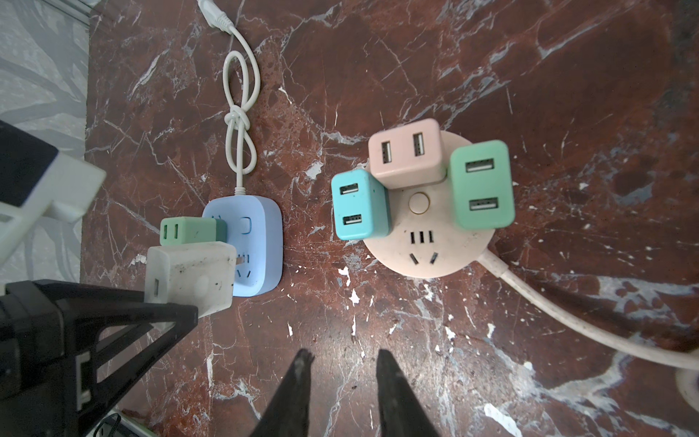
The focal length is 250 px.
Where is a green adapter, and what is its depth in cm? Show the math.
Position in the image: (479, 162)
Endpoints: (476, 143), (486, 228)
Apparent size = sqrt((486 - 476)**2 + (228 - 143)**2) = 86 px
Real size ~ 4.0 cm
Distance = focal length * real size / apparent size = 250 * 4.0 / 86 = 11.6 cm
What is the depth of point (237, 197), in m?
0.258
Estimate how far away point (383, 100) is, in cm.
22.3
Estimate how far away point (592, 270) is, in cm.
15.8
